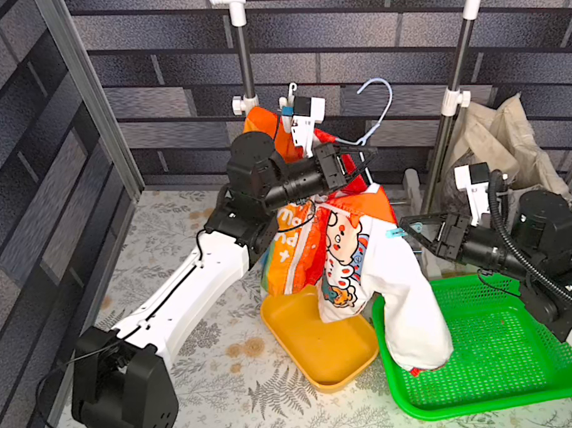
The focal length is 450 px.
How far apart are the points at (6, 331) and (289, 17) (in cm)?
78.1
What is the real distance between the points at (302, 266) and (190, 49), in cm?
52.5
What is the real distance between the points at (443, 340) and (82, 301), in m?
0.781
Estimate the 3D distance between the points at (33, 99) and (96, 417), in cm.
65.1
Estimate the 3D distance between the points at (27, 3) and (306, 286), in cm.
74.3
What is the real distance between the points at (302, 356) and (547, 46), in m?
0.839
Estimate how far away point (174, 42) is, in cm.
95.7
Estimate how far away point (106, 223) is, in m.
1.148
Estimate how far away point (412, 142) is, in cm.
115.5
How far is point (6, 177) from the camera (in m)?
0.770
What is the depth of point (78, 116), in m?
0.996
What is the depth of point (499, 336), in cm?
95.8
